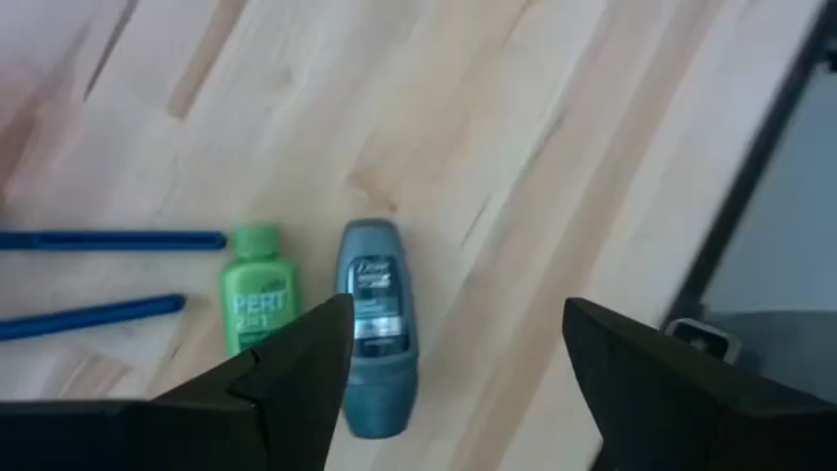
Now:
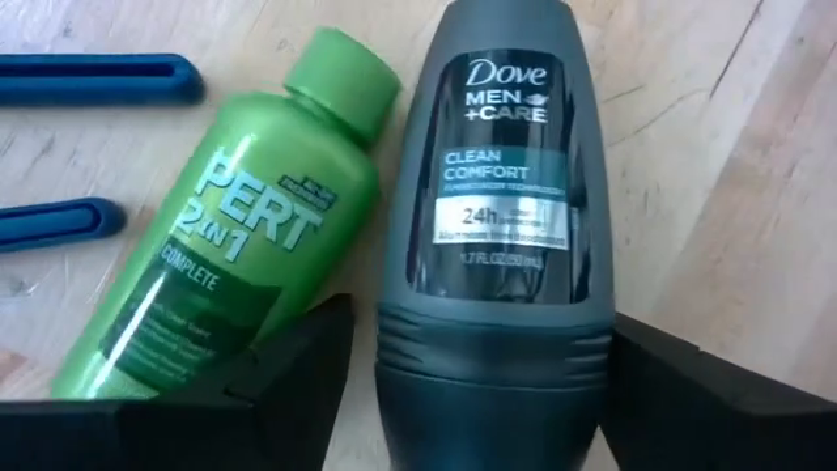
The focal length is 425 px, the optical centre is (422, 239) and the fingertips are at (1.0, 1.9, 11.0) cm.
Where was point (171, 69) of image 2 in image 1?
[216, 239]
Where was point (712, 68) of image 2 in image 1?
[460, 234]
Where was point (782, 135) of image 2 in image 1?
[495, 263]
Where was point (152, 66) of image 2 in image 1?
[206, 238]
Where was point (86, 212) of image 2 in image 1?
[172, 302]
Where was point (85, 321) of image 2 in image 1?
[165, 349]
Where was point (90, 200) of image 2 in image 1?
[172, 295]
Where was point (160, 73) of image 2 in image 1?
[210, 241]
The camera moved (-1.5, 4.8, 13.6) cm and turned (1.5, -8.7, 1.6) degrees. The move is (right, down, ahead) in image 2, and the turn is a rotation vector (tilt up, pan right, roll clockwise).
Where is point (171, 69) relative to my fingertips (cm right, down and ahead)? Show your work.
In image 1: (216, 239)
Lens distortion: small
Without the rotation = (216, 239) rotated by (-1.5, 8.7, -1.6) degrees = (291, 254)
Shift in y = 254 - 69 = 185 px
Pixels from centre = 254 - 239 = 15 px
Depth = (focal length * move down - pixels from centre * move ahead) / shift = (425 * 4.8 - 15 * 13.6) / 185 = (2040 - 204) / 185 = 1836 / 185 = 9.9 cm
Right of the camera = (x - centre x) * depth / focal length = (171 - 422) * 9.9 / 425 = -5.8 cm
Down from the camera = (y - centre y) * depth / focal length = (69 - 239) * 9.9 / 425 = -4.0 cm
Offset = (right, down, depth) - fingertips = (-5.8, -4.0, 9.9) - (1.0, 1.9, 11.0) = (-6.8, -5.9, -1.1) cm
Is that point where the fingertips would close? no
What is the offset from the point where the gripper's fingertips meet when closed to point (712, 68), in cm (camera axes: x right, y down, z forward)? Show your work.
In image 1: (460, 234)
Lens distortion: small
Without the rotation = (460, 234) rotated by (-1.5, 8.7, -1.6) degrees = (526, 243)
Shift in x = 526 - 712 = -186 px
Pixels from centre = 526 - 422 = 104 px
Depth = (focal length * move right - pixels from centre * move ahead) / shift = (425 * (-1.5) - 104 * 13.6) / (-186) = (-637.5 - 1414.4) / (-186) = -2051.9 / (-186) = 11.0 cm
Right of the camera = (x - centre x) * depth / focal length = (712 - 422) * 11.0 / 425 = 7.5 cm
Down from the camera = (y - centre y) * depth / focal length = (68 - 239) * 11.0 / 425 = -4.4 cm
Offset = (right, down, depth) - fingertips = (7.5, -4.4, 11.0) - (1.0, 1.9, 11.0) = (6.5, -6.3, 0.0) cm
Is that point where the fingertips would close? no
